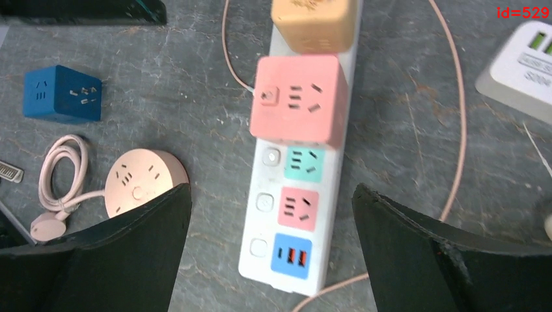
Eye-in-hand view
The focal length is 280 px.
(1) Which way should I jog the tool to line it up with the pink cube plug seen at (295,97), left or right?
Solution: Right.
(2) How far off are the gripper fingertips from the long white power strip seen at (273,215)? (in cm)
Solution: 11.0 cm.
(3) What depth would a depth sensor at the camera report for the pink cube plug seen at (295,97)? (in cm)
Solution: 19.3 cm.
